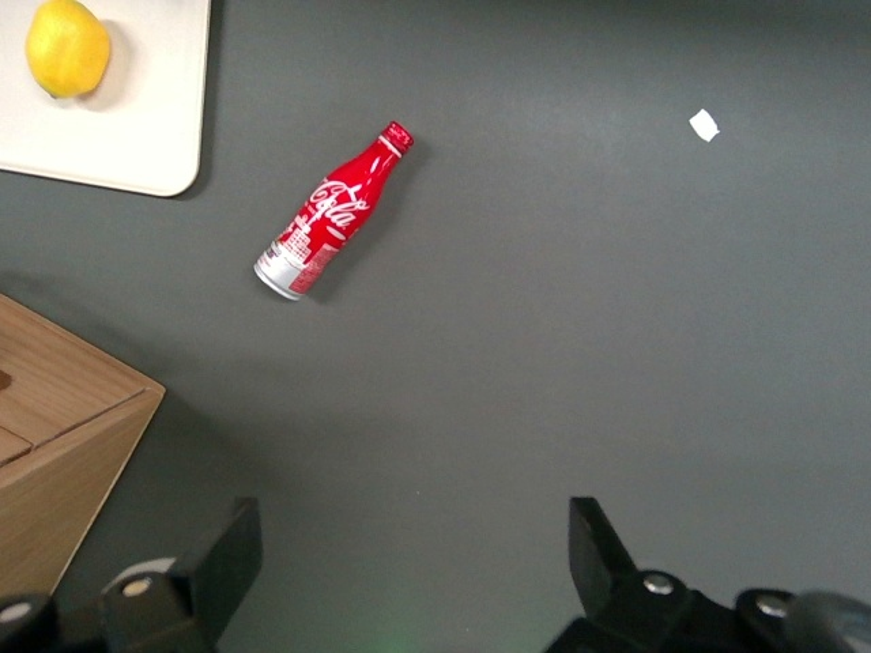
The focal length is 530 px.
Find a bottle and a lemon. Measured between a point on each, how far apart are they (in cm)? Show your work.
Bottle: pixel (340, 204), depth ≈ 46.6 cm
Lemon: pixel (68, 46), depth ≈ 44.2 cm
Offset across the image ≈ 26.2 cm
Depth offset = 46.6 - 44.2 = 2.4 cm
Distance = sqrt(offset across the image^2 + depth offset^2) = sqrt(26.2^2 + 2.4^2) = 26.3 cm
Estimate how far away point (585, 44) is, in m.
0.489
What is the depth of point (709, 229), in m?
0.523
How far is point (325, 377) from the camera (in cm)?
54.6
